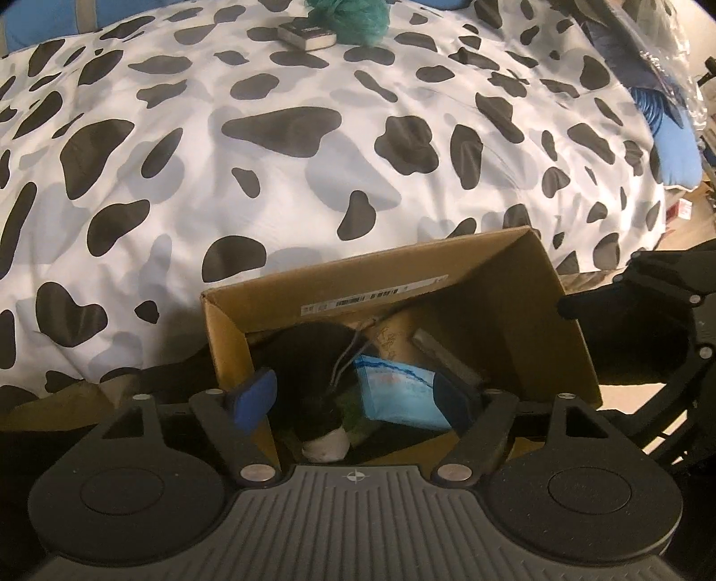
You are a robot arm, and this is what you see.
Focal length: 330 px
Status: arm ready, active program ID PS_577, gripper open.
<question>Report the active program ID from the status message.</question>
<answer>PS_577</answer>
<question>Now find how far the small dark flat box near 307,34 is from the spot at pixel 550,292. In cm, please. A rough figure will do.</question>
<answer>42</answer>
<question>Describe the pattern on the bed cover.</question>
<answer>dark cow-print patches on white</answer>
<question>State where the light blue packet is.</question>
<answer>The light blue packet is inside the open cardboard box.</answer>
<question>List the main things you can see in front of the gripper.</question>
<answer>spotted bedding, cardboard box, light blue packet, teal mesh pouf, small dark box</answer>
